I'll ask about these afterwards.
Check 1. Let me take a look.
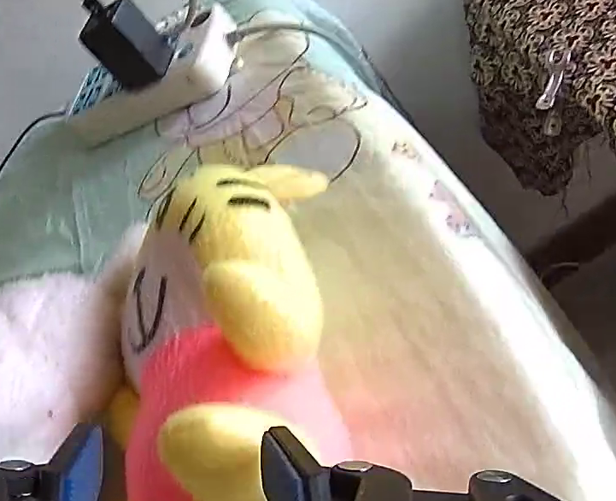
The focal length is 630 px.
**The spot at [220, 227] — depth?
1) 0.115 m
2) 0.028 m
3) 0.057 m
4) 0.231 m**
4) 0.231 m

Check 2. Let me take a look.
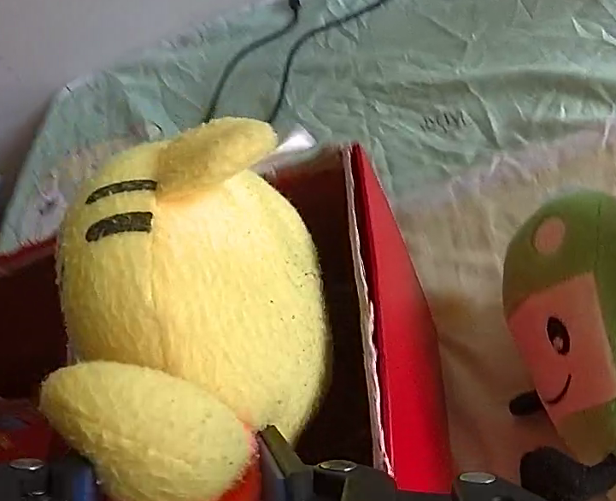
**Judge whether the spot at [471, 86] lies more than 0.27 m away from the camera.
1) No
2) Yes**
2) Yes

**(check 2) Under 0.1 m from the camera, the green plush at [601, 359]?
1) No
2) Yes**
1) No

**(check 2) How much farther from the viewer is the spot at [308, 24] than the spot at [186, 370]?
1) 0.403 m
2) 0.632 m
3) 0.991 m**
1) 0.403 m

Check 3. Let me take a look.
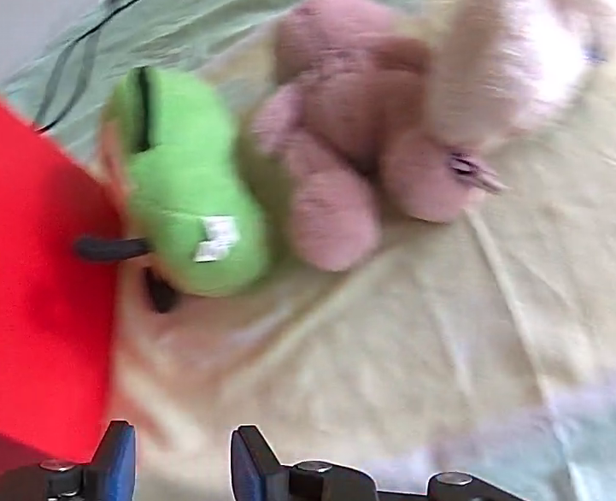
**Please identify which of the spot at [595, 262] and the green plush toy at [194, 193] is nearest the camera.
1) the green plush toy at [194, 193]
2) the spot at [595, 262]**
2) the spot at [595, 262]

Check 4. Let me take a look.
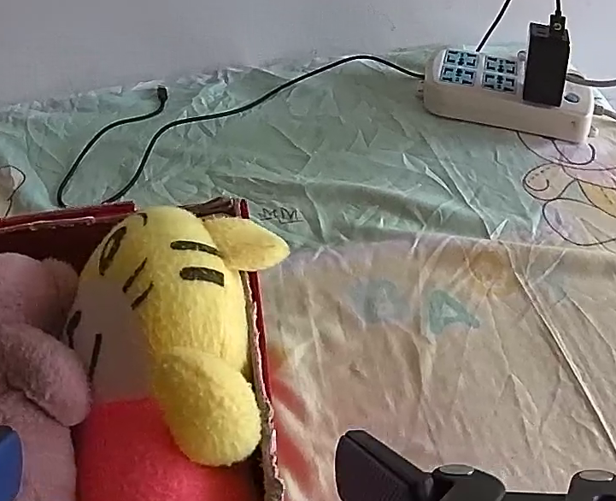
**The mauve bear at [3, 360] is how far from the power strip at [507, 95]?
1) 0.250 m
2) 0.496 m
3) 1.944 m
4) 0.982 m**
2) 0.496 m

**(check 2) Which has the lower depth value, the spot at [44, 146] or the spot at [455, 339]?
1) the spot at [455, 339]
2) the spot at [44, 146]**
1) the spot at [455, 339]

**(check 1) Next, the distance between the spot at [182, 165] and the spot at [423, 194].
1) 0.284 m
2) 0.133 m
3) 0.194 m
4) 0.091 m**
3) 0.194 m

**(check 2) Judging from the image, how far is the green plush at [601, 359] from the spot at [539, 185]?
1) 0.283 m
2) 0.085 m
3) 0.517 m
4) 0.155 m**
4) 0.155 m

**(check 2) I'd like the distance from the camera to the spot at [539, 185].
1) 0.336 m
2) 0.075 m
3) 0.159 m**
1) 0.336 m

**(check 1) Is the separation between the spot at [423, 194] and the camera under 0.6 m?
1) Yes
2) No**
1) Yes

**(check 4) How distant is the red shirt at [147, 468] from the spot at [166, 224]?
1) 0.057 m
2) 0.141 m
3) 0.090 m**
3) 0.090 m

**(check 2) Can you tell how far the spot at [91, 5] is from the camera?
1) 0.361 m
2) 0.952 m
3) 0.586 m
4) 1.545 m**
3) 0.586 m

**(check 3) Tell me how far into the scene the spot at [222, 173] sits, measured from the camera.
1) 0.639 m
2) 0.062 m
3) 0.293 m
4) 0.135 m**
3) 0.293 m

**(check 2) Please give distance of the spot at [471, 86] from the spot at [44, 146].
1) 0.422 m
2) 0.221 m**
1) 0.422 m

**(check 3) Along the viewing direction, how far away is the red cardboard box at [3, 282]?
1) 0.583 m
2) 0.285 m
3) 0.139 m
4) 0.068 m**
2) 0.285 m

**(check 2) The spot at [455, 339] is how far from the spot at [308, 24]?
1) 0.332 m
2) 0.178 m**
1) 0.332 m

